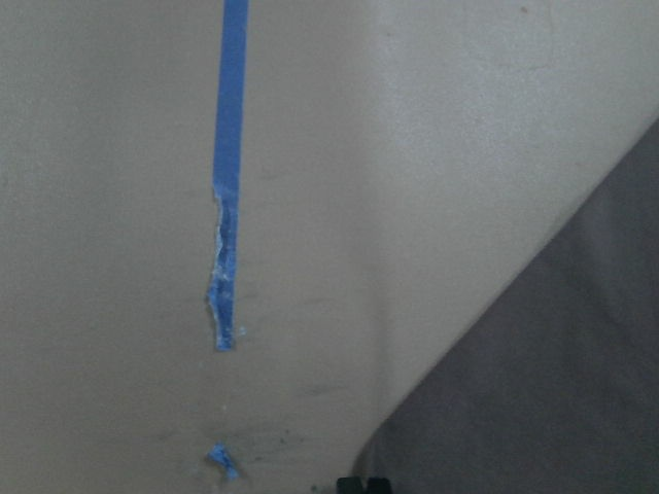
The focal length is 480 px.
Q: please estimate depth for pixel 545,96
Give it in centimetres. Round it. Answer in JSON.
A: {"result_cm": 20}
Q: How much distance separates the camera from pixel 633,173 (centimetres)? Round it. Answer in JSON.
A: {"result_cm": 19}
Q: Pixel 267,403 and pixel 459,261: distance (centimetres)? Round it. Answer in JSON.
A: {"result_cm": 9}
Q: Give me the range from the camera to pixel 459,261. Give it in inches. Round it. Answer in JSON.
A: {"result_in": 7}
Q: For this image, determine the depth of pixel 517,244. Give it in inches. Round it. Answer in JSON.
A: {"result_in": 7}
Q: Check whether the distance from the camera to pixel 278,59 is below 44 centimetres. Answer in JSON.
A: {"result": true}
